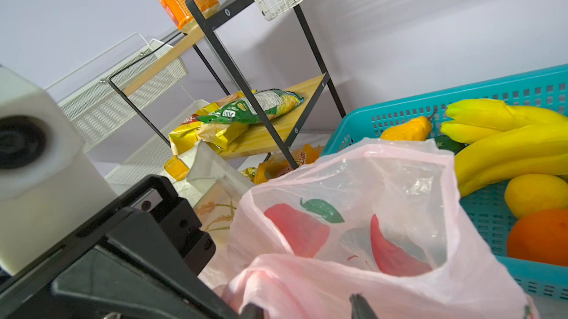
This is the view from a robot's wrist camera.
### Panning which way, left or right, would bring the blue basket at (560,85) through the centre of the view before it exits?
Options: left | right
right

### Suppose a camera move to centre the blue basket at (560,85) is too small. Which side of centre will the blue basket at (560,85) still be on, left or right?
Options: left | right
right

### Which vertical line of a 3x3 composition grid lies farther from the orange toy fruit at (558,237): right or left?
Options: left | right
left

